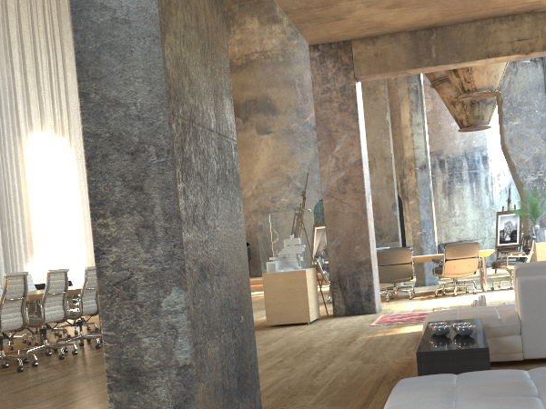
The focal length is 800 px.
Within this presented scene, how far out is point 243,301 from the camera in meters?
4.57

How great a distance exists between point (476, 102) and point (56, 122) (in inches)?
411

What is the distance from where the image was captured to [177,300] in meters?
3.69

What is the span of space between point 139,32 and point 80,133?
18.5 meters

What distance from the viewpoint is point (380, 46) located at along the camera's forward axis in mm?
11250

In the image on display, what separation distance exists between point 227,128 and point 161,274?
1228 mm

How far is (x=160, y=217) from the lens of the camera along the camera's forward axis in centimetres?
372

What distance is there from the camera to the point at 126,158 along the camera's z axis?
3773 millimetres

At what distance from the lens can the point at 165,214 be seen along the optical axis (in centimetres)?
372

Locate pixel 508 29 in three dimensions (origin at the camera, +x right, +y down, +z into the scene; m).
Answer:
(3.16, -2.34, 10.87)

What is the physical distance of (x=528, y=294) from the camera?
5.54m

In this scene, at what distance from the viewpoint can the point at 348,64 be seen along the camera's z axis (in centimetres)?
1135

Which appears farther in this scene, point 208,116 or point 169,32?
point 208,116

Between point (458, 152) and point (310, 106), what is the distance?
193 inches

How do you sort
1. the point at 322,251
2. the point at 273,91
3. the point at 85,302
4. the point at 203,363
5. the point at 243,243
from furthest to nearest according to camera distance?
the point at 273,91 > the point at 322,251 > the point at 85,302 > the point at 243,243 > the point at 203,363

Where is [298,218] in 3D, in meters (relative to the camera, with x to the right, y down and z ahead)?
(1.77, 0.99, 54.43)

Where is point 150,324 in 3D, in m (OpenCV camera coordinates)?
(-0.57, 0.56, 3.71)

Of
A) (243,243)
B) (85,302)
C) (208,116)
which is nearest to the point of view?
(208,116)

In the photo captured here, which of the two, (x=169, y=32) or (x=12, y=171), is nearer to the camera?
(x=169, y=32)

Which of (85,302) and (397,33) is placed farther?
(397,33)

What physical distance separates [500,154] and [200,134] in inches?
847

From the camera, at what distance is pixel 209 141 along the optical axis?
4283 millimetres

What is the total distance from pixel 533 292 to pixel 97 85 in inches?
132
